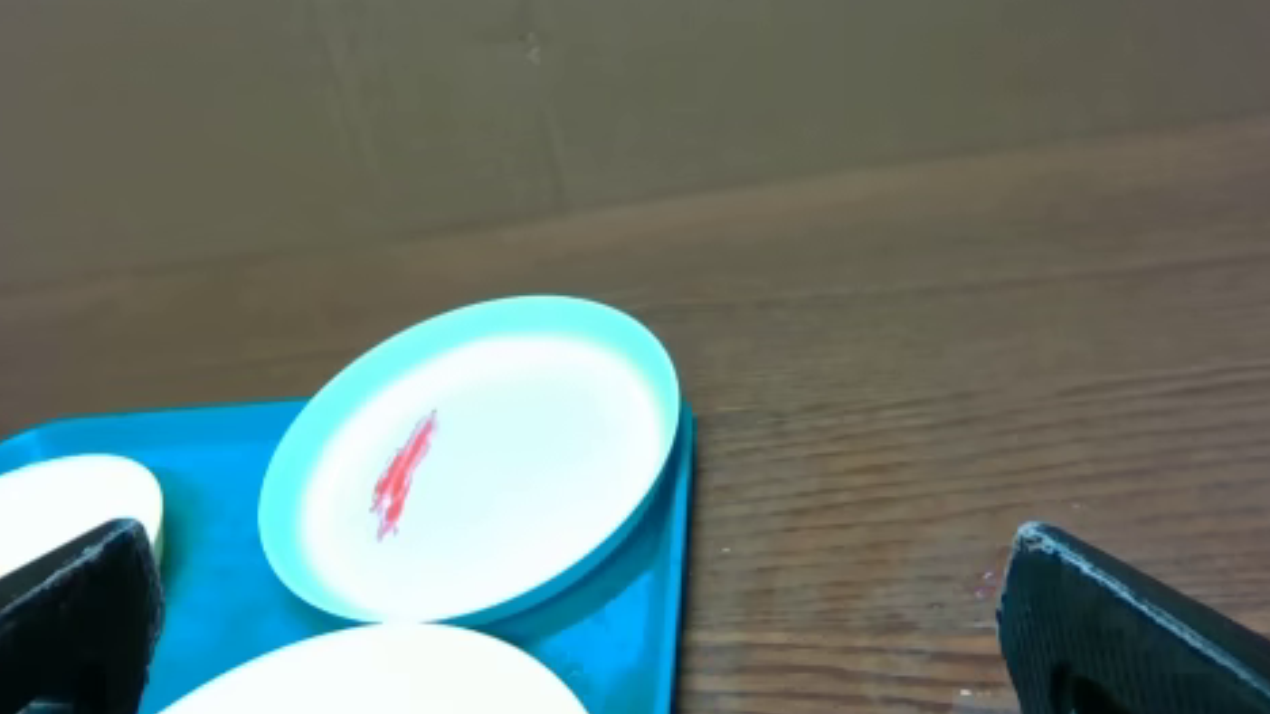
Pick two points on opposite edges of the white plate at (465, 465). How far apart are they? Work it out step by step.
True size ≈ 18.5 cm
Edge pixels: (272, 565), (672, 365)
Size in pixels = √((672 - 272)² + (565 - 365)²) = 447 px
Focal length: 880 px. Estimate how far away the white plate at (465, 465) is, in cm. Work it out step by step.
Depth = focal length × true size / size in pixels = 880 × 18.5 / 447 = 36.4 cm
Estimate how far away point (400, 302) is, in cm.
58.7
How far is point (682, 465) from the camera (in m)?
0.36
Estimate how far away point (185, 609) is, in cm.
36.4
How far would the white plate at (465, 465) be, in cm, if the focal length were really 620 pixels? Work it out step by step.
Depth = focal length × true size / size in pixels = 620 × 18.5 / 447 = 25.7 cm
